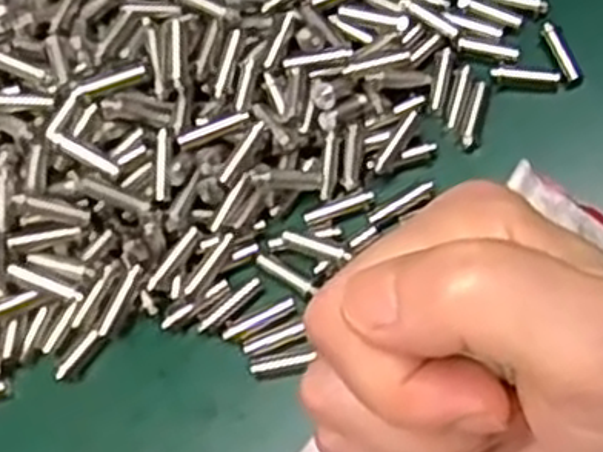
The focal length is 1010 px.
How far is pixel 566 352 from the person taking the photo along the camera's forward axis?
0.548 ft

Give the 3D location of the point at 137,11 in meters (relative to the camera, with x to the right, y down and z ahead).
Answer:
(-0.048, -0.065, 0.311)

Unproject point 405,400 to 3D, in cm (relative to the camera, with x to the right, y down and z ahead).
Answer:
(1.9, 3.2, 18.7)

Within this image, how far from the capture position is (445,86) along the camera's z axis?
300mm

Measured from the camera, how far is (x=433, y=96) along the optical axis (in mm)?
300

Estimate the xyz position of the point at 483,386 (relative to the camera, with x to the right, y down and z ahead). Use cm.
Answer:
(3.4, 2.9, 18.6)

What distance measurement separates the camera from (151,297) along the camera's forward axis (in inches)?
11.77

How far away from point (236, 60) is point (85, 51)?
0.138 feet

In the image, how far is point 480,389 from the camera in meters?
0.186

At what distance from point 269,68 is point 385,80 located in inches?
1.39

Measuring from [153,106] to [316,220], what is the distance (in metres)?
0.059

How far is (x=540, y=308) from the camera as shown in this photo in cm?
16.7

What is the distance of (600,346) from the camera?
6.53 inches

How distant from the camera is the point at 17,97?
304 millimetres

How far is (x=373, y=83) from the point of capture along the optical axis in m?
0.297
